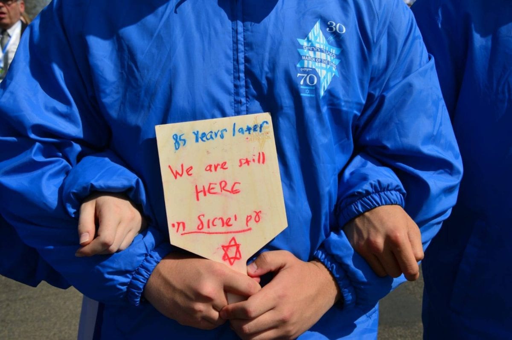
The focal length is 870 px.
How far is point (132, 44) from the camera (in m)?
1.108
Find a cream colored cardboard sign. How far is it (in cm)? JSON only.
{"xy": [221, 186], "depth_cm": 111.1}
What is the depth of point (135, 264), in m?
1.100
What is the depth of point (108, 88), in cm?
111.1
